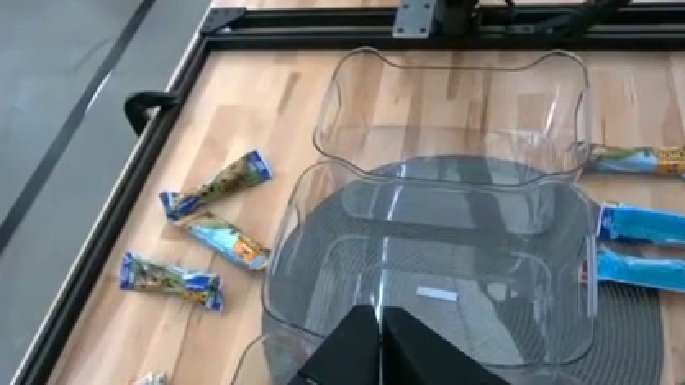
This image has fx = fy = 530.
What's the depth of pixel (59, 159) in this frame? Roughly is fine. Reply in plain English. That's 2011 millimeters.
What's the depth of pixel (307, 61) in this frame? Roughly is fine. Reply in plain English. That's 771 millimeters.
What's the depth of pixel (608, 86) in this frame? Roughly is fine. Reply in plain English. That's 659 millimeters.
